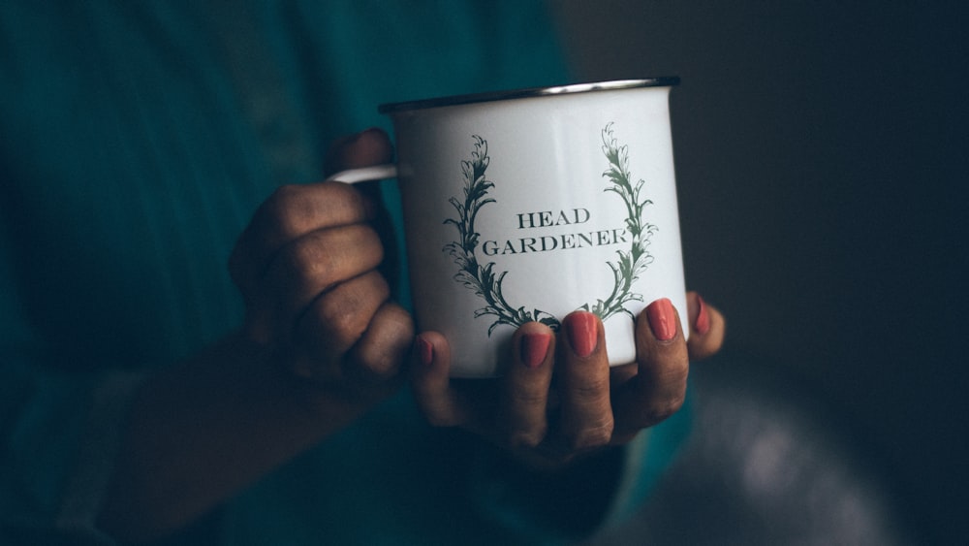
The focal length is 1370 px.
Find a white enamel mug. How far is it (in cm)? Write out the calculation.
Location: (536, 211)
Opposite edges: (405, 238), (672, 185)
Size in pixels = sqrt((672 - 405)^2 + (238 - 185)^2) = 272 px
Physical size: about 8.2 cm
Distance = focal length * physical size / size in pixels = 1370 * 8.2 / 272 = 41.3 cm
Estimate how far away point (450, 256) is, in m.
0.419
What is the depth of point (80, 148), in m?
0.551
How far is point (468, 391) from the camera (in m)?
0.469
